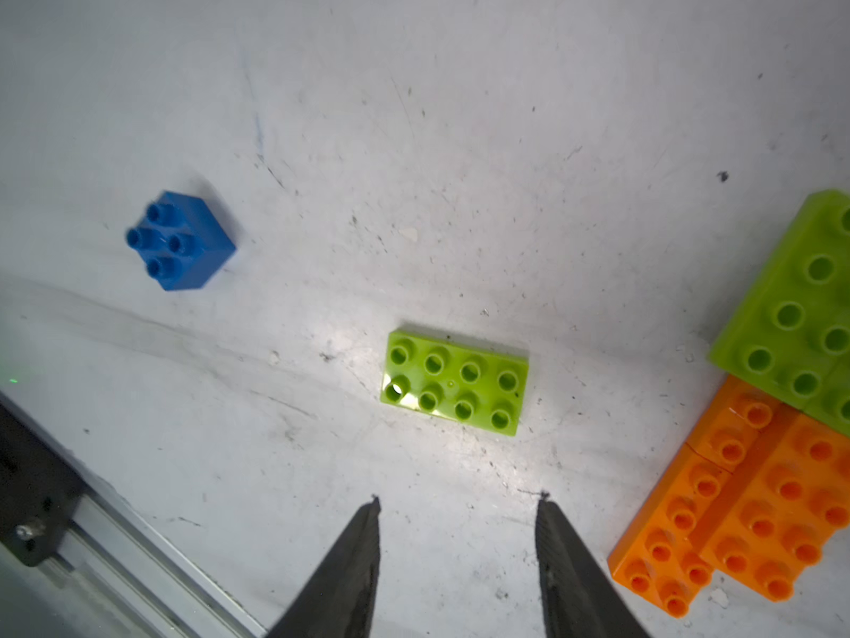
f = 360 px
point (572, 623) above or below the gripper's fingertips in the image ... Below.
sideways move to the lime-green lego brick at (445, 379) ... 0.8 cm left.
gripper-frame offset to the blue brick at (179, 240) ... 13.1 cm left / 4.5 cm up / 9.8 cm forward.
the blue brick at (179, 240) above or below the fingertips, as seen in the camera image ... Above.
